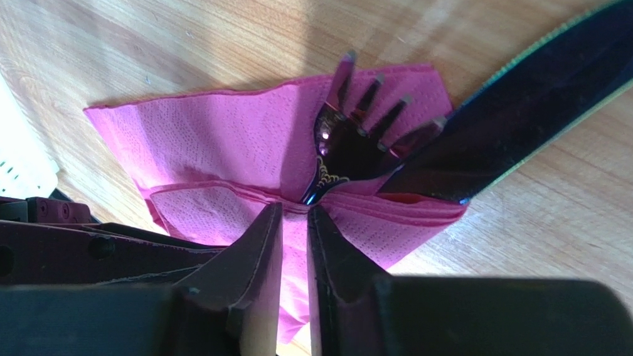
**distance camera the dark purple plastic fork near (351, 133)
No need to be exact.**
5 inches

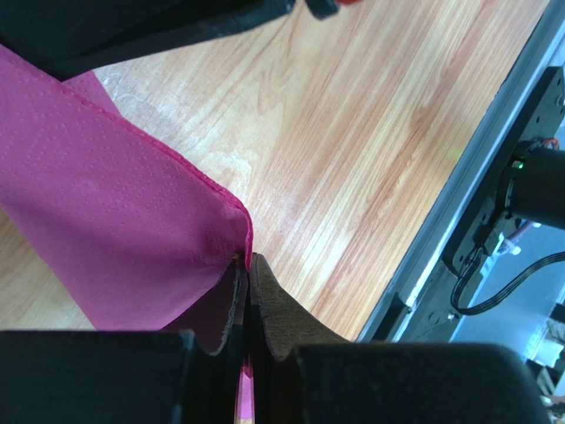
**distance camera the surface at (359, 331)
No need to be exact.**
11 inches

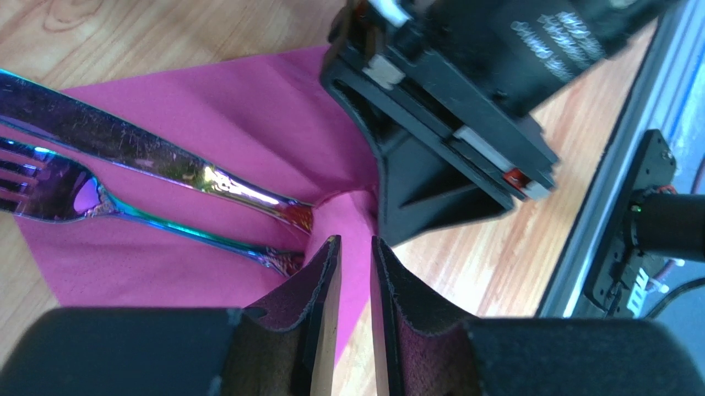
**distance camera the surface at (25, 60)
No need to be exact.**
5 inches

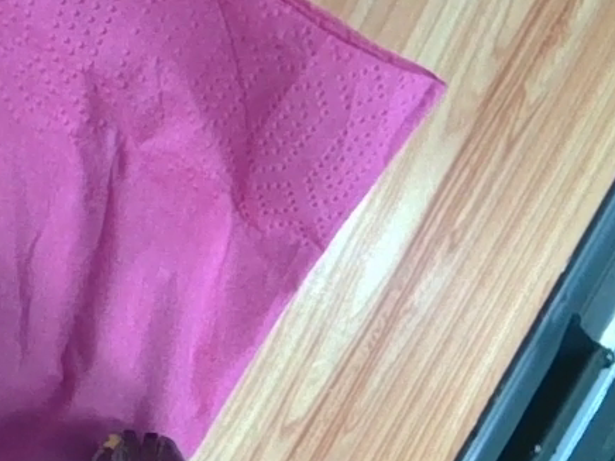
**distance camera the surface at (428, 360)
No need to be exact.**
9 inches

